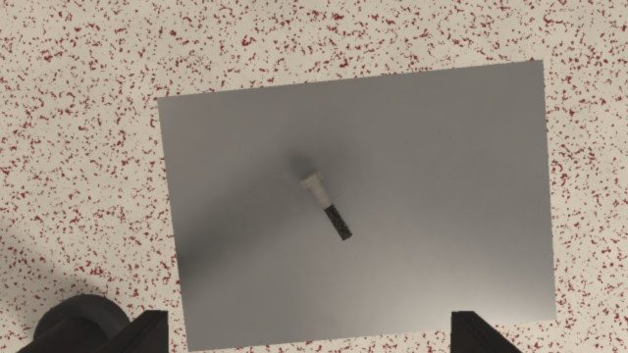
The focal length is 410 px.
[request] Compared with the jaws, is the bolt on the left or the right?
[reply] Right.
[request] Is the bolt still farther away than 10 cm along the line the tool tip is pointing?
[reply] Yes.
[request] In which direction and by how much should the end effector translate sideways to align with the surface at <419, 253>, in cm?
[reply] Right 10.6 cm.
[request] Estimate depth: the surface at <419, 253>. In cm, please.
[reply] Roughly 39.9 cm.
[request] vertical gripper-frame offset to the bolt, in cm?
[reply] Up 0.6 cm.
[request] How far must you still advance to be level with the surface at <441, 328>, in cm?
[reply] Roughly 27.4 cm.
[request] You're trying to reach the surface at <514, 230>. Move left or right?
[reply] Right.
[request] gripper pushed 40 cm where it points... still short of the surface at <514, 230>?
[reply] No.
